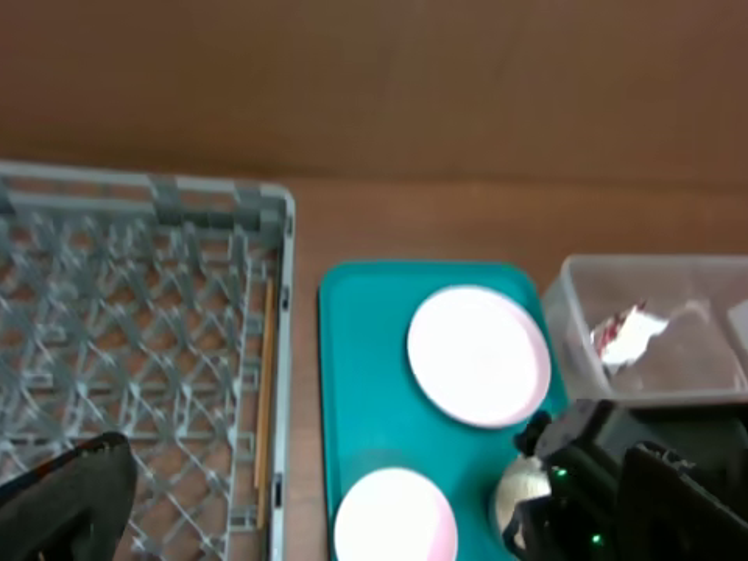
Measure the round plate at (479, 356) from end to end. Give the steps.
Real size ≈ 17.8 cm
Edges: (478, 287), (478, 424)
Apparent size = 424 - 287 = 137 px
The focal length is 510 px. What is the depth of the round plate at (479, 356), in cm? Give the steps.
Distance from the camera = focal length · real size / apparent size = 510 · 17.8 / 137 = 66.3 cm
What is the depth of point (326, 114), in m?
0.653
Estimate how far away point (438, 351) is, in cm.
63.1
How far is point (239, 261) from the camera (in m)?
0.632
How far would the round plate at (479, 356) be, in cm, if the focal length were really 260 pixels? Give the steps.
Distance from the camera = focal length · real size / apparent size = 260 · 17.8 / 137 = 33.8 cm
